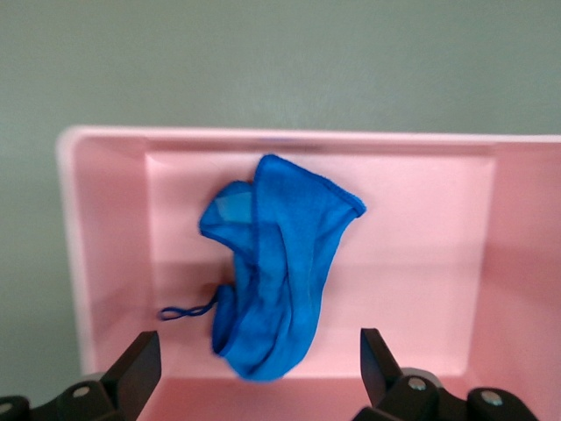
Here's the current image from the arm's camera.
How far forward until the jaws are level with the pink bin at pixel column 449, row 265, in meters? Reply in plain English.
0.144 m from the fingertips.
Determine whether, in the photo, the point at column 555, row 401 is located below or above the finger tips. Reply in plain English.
The point at column 555, row 401 appears below the finger tips in the photo.
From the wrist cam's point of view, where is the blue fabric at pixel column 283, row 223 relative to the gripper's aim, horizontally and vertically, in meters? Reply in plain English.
0.013 m to the right and 0.039 m up, then it's aligned.
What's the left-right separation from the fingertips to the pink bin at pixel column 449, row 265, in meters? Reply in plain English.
My estimate is 0.165 m to the right.
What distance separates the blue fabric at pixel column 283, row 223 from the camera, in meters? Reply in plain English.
The depth is 0.265 m.
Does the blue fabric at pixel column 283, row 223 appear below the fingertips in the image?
No.
